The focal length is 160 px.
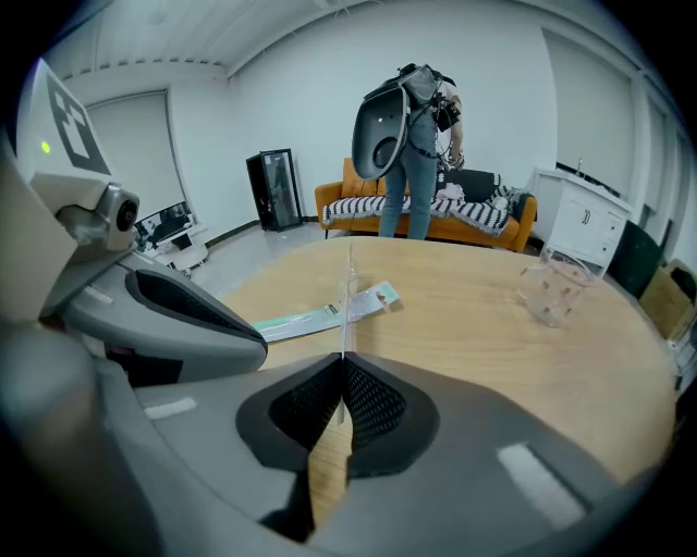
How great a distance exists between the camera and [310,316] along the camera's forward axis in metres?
0.225

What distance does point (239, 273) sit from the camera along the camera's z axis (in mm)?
1292

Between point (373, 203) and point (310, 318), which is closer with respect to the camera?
point (310, 318)

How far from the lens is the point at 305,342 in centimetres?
18.9

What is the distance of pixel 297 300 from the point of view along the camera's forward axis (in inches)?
10.07

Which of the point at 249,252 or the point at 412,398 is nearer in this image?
the point at 412,398

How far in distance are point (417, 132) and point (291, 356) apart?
988 millimetres

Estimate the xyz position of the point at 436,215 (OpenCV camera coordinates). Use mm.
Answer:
(619, -398, 1014)

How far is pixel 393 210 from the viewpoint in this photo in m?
0.979

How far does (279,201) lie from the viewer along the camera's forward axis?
2.003 meters

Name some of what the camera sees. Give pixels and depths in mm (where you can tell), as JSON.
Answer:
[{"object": "clear plastic cup", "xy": [554, 285]}, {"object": "person", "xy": [419, 141]}, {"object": "wrapper", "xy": [322, 316], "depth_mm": 223}]

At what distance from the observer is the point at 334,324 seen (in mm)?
208

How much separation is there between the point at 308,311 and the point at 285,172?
2.271m

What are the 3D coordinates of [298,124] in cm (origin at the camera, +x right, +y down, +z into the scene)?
(-58.1, -186.2, 159.5)

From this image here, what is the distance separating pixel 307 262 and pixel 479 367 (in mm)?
344

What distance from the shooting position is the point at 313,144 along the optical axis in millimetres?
1697

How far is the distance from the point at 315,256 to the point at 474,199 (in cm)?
163.4

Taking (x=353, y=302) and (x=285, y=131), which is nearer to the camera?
(x=353, y=302)
